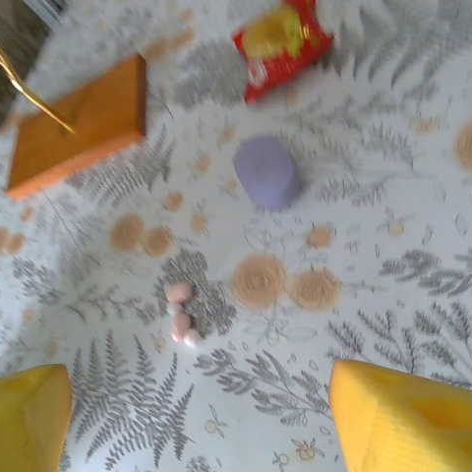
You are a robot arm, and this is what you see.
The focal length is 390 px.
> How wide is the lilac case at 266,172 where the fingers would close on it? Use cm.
Somewhere near 4.1 centimeters.
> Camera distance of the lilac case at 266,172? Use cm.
27.9 centimeters from the camera.
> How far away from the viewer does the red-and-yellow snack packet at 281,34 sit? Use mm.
Somewhere near 327 millimeters.
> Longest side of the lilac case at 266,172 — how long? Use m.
Best guess, 0.062 meters.
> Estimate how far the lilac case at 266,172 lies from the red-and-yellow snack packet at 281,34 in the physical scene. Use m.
0.137 meters
